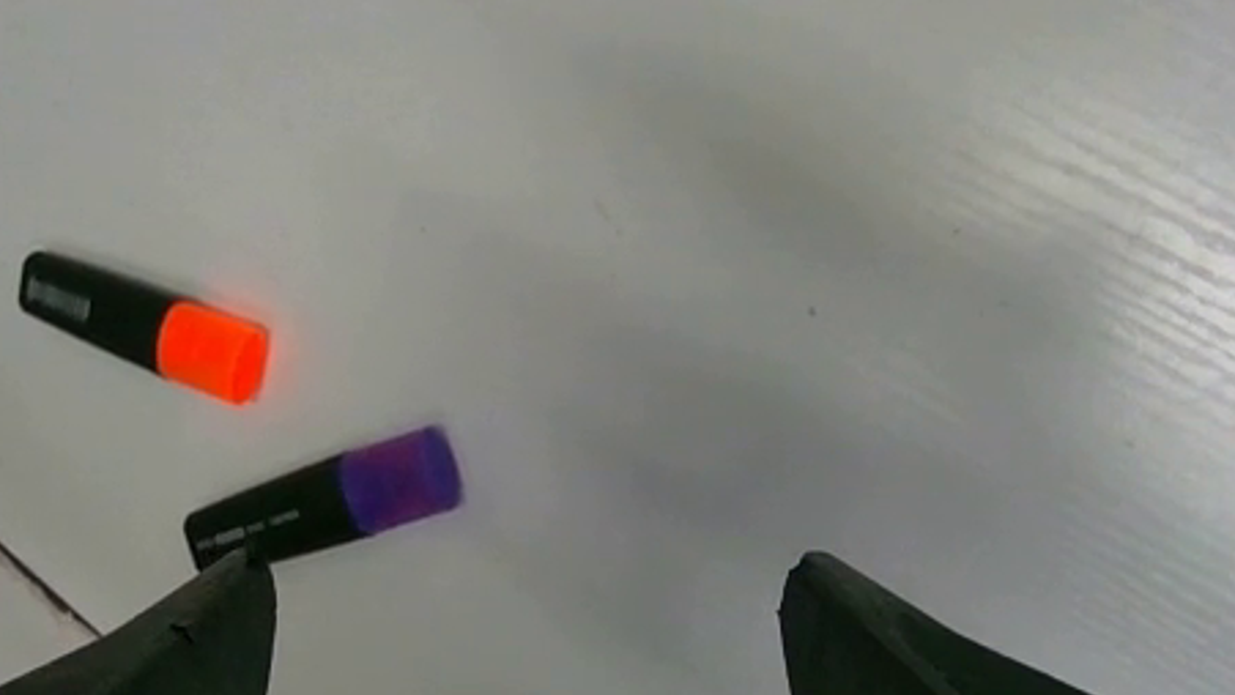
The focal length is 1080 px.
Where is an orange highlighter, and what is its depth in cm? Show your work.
Location: (190, 343)
Edges: (129, 360), (156, 288)
Size in pixels = √((156 − 129)² + (360 − 288)²) = 77 px
True size ≈ 2.6 cm
Depth = focal length × true size / size in pixels = 1080 × 2.6 / 77 = 36.5 cm
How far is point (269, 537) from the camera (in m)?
0.344
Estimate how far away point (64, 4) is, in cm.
37.0
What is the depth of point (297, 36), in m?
0.332
